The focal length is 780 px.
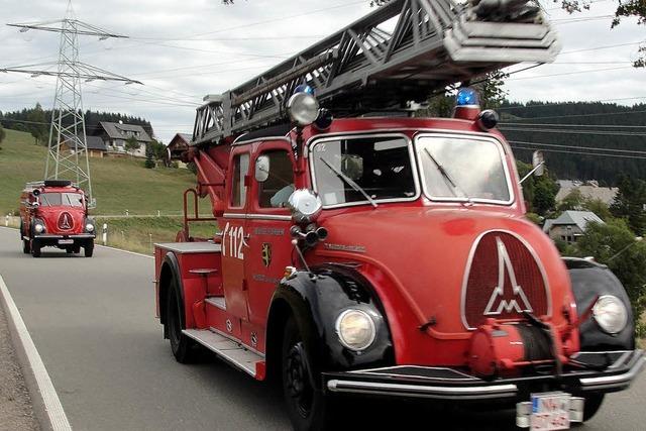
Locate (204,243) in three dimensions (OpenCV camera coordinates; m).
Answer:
(-1.35, 0.32, 8.93)

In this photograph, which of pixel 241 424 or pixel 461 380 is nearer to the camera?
pixel 461 380

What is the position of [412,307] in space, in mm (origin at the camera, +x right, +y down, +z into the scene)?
(556, 572, 4883)

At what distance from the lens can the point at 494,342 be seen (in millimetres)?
4543

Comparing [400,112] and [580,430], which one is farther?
[400,112]

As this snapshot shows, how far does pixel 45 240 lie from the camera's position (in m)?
24.8

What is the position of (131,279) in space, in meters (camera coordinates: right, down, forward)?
(-4.19, 1.39, 17.19)

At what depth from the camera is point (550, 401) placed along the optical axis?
440 cm

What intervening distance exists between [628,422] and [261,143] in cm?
361

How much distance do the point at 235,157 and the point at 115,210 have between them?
67.0 m

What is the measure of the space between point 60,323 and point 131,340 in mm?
1866

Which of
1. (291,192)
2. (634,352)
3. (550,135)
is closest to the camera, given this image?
(634,352)

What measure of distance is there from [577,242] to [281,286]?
33337mm

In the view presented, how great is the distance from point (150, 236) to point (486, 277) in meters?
41.6

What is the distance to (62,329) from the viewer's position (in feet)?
34.1

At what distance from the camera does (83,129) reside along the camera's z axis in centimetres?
4094

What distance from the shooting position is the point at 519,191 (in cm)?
615

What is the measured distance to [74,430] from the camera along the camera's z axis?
5.69 meters

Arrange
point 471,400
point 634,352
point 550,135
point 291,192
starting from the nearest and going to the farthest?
point 471,400, point 634,352, point 291,192, point 550,135

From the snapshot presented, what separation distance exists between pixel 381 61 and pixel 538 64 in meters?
1.38

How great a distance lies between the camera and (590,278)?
18.0 feet

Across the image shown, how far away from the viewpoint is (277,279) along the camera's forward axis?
607 cm

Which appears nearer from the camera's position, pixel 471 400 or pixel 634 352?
pixel 471 400
